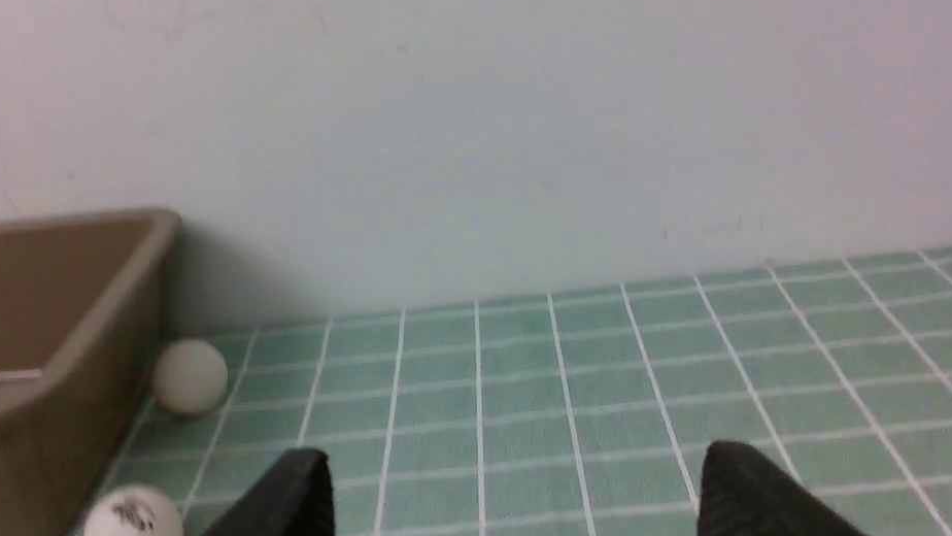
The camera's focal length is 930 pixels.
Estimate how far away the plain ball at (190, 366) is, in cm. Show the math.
Actual size: about 4.1 cm
Endpoints: (190, 339), (190, 414)
Apparent size = 414 - 339 = 75 px
Depth = focal length * actual size / apparent size = 930 * 4.1 / 75 = 50.8 cm
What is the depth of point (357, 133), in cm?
56.6
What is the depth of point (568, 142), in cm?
57.2
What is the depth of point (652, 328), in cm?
55.7
